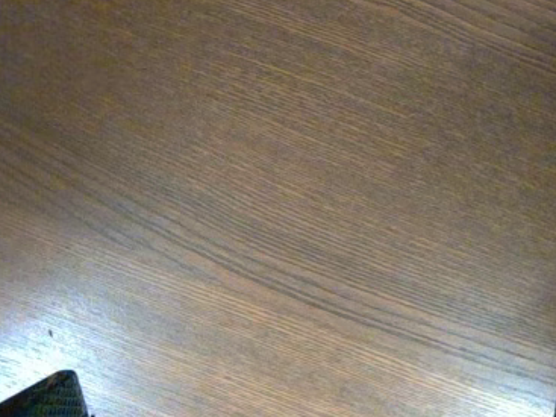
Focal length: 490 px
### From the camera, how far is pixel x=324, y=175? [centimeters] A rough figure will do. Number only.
27

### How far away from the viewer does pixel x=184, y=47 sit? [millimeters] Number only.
266

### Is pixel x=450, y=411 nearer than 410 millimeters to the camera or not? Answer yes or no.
Yes

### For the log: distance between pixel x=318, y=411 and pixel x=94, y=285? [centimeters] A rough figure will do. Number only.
15

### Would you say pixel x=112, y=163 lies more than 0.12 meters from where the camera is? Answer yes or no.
Yes

